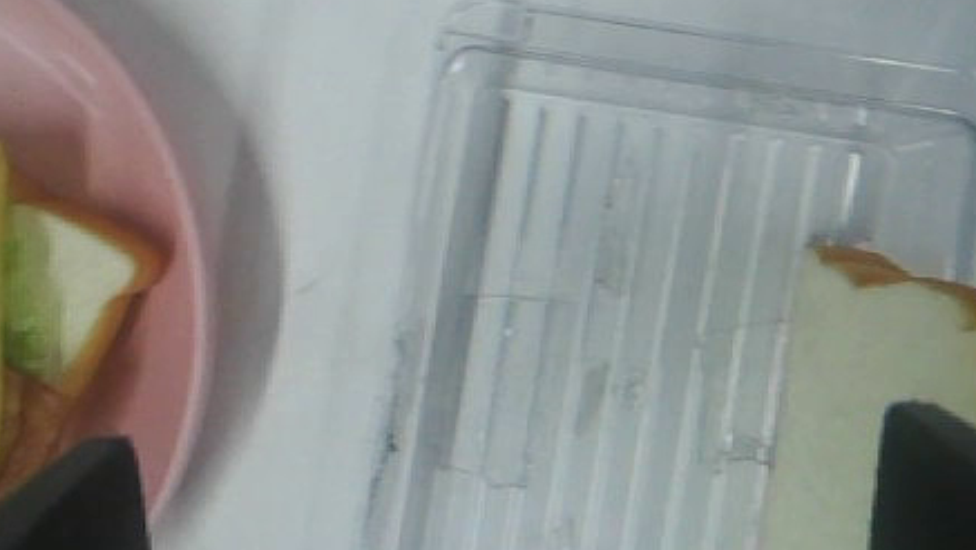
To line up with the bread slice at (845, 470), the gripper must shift right.
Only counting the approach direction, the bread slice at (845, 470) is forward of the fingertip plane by 118 millimeters.
